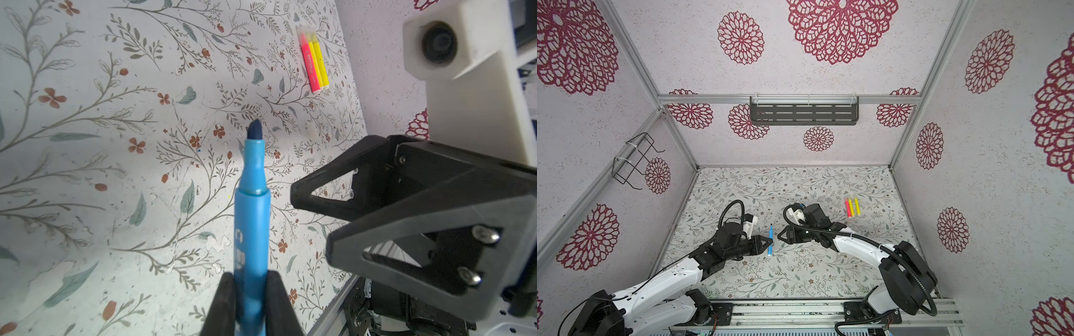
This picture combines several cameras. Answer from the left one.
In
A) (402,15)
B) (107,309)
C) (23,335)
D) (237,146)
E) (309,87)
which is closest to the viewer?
(23,335)

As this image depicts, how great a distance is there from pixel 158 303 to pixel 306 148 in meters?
0.30

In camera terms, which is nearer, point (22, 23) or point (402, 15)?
point (22, 23)

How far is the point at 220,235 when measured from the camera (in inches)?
8.82

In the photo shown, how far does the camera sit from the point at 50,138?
0.444ft

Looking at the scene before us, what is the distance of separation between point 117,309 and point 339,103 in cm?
54.2

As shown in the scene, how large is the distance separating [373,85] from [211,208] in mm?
662

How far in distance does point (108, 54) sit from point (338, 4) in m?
0.77

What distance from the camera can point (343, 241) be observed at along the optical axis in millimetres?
100

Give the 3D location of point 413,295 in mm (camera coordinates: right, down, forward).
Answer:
(71, 58, 110)

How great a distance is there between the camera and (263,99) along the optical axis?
31.7cm

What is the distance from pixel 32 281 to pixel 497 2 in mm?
274

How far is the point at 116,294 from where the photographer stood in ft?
0.49

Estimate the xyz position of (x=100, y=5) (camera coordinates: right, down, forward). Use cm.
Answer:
(-15.1, -13.7, 17.2)

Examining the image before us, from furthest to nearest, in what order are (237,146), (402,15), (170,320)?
(402,15) → (237,146) → (170,320)

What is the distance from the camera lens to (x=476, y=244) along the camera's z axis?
4.06 inches

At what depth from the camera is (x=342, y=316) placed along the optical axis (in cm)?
37.2

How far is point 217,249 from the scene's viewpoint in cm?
21.8

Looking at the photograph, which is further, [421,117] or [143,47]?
[421,117]

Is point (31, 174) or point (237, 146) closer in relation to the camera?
point (31, 174)

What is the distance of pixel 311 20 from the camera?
50.1 cm

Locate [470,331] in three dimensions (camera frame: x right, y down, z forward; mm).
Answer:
(288, 218, 328)

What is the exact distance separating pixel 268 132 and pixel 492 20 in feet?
0.78
